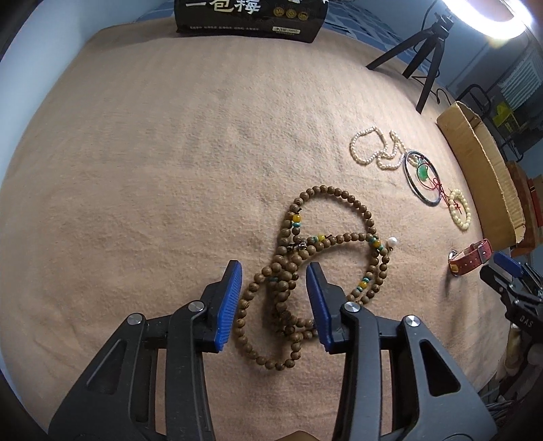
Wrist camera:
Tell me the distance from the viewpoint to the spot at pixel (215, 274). 12.9 centimetres
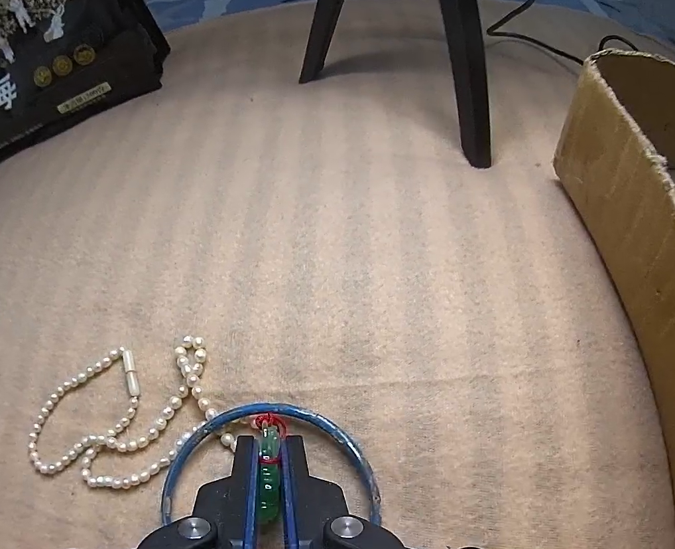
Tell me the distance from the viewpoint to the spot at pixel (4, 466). 11.8 centimetres
